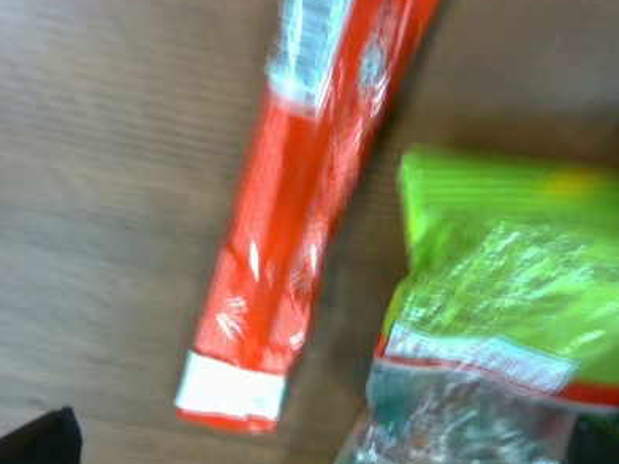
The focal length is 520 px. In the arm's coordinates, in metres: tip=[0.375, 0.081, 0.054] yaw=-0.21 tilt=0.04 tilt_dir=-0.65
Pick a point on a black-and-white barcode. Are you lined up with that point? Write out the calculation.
Black-and-white barcode: pixel (301, 57)
Spot straight below the gripper: (315, 287)
Gap right in the image ≈ -0.003 m
Gap up in the image ≈ 0.061 m
Image right, in the arm's axes = (cos(yaw), sin(yaw)) = (cos(-0.21), sin(-0.21)) = (0.978, -0.208)
Image up, in the arm's axes = (-sin(yaw), cos(yaw)) = (0.208, 0.978)
Move = gap right × image right + gap up × image up = -0.003 × (0.978, -0.208) + 0.061 × (0.208, 0.978) = (0.010, 0.060) m
New position = tip + move = (0.375, 0.081) + (0.010, 0.060) = (0.385, 0.141) m
Length of the move = √(0.010² + 0.060²) = 0.061 m
Lined up (within 0.02 m)? 0.061 ≥ 0.02, so no
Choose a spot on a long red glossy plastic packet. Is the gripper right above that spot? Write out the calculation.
Long red glossy plastic packet: pixel (356, 10)
Spot straight below the gripper: (315, 287)
Gap right in the image ≈ 0.010 m
Gap up in the image ≈ 0.071 m
Image right, in the arm's axes = (cos(yaw), sin(yaw)) = (cos(-0.21), sin(-0.21)) = (0.978, -0.208)
Image up, in the arm's axes = (-sin(yaw), cos(yaw)) = (0.208, 0.978)
Move = gap right × image right + gap up × image up = 0.010 × (0.978, -0.208) + 0.071 × (0.208, 0.978) = (0.025, 0.067) m
New position = tip + move = (0.375, 0.081) + (0.025, 0.067) = (0.400, 0.148) m
Length of the move = √(0.025² + 0.067²) = 0.072 m
Lined up (within 0.02 m)? 0.072 ≥ 0.02, so no
